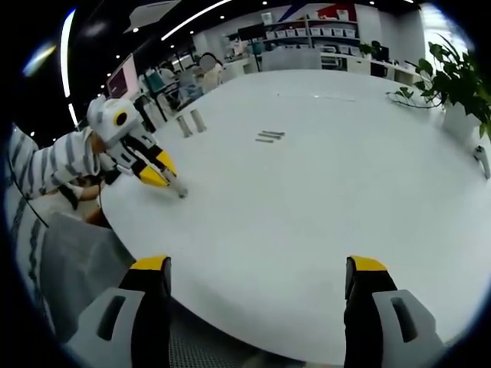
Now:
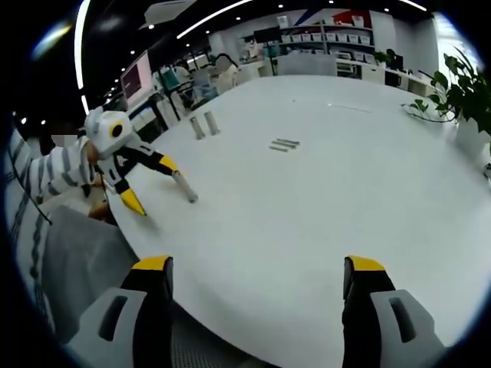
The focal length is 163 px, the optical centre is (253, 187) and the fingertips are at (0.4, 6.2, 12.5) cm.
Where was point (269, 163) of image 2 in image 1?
[256, 157]
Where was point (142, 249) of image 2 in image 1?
[136, 249]
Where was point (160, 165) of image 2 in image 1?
[156, 161]
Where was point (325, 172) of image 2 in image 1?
[312, 160]
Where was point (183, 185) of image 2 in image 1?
[173, 181]
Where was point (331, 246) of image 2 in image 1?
[327, 242]
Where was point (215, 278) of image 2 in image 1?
[211, 272]
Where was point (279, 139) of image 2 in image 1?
[265, 132]
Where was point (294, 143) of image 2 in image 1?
[280, 134]
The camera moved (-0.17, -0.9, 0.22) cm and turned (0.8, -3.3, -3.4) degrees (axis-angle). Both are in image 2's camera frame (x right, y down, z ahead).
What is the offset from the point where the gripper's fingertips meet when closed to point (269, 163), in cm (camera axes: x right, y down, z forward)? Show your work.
Same point in image 1: (256, 157)
Lens distortion: small
Without the rotation = (256, 157) rotated by (-0.8, 3.3, 3.4) degrees = (267, 160)
Parallax in y = 160 - 163 = -3 px, too small to triangulate
Estimated depth ≈ 27.8 cm
Right of the camera = (x - centre x) × depth / focal length = (269 - 253) × 27.8 / 163 = 2.7 cm
Down from the camera = (y - centre y) × depth / focal length = (163 - 187) × 27.8 / 163 = -4.1 cm
From the fingertips = (right, down, depth) - fingertips = (2.7, -4.1, 27.8) - (0.4, 6.2, 12.5) = (2.3, -10.3, 15.3) cm
Would closing now pinch that exact spot? no
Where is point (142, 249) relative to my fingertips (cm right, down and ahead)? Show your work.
Same point in image 1: (136, 249)
Lens distortion: too large to triangulate
Estimated depth ≈ 20.9 cm
Right of the camera ≈ -18.4 cm
Down from the camera ≈ 10.3 cm
From the fingertips = (right, down, depth) - fingertips = (-18.4, 10.3, 20.9) - (0.4, 6.2, 12.5) = (-18.8, 4.1, 8.4) cm
Would closing now pinch that exact spot? no
